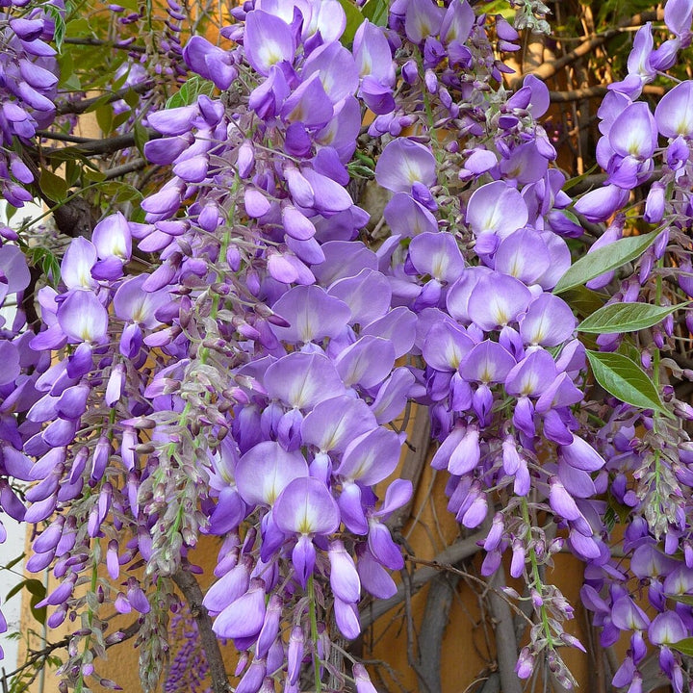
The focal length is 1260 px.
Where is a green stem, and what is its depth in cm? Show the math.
Position in the image: (538, 578)
Endpoints: (523, 498), (551, 648)
Size in the image = √((551 − 523)² + (648 − 498)²) = 153 px
Physical size ≈ 4.8 cm
Depth = focal length × physical size / size in the image = 1260 × 4.8 / 153 = 39.5 cm
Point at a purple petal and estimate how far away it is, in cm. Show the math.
Position in the image: (310, 315)
Endpoints: (274, 312), (350, 314)
Size in the image = √((350 − 274)² + (314 − 312)²) = 76 px
Physical size ≈ 2.2 cm
Depth = focal length × physical size / size in the image = 1260 × 2.2 / 76 = 36.5 cm
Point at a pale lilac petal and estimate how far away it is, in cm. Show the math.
Position in the image: (303, 380)
Endpoints: (265, 379), (341, 380)
Size in the image = √((341 − 265)² + (380 − 379)²) = 76 px
Physical size ≈ 2.1 cm
Depth = focal length × physical size / size in the image = 1260 × 2.1 / 76 = 34.8 cm
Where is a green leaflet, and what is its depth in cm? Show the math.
Position in the image: (604, 260)
Endpoints: (553, 289), (660, 231)
Size in the image = √((660 − 553)² + (289 − 231)²) = 122 px
Physical size ≈ 3.9 cm
Depth = focal length × physical size / size in the image = 1260 × 3.9 / 122 = 40.3 cm
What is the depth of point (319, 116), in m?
0.352
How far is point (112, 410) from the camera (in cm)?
38.8
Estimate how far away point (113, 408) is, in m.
0.387
